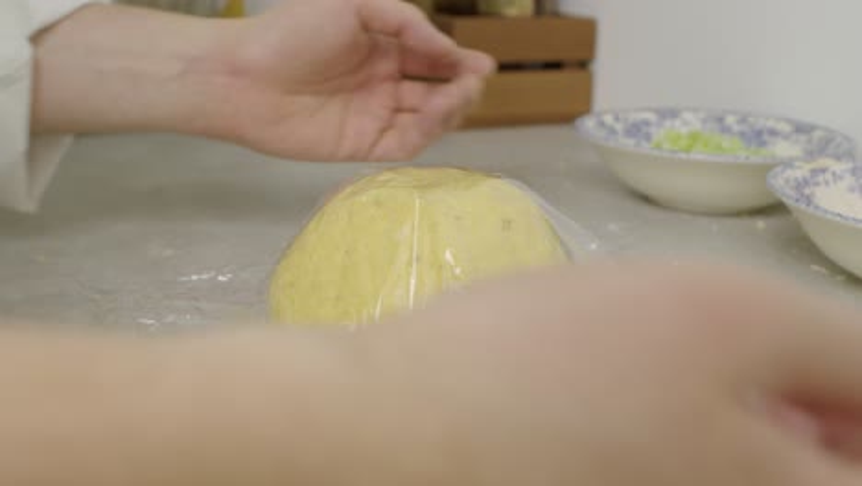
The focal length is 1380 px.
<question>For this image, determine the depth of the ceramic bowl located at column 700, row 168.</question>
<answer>904 millimetres</answer>
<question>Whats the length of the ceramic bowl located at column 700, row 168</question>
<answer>186 millimetres</answer>
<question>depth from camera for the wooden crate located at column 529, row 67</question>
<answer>1262 millimetres</answer>
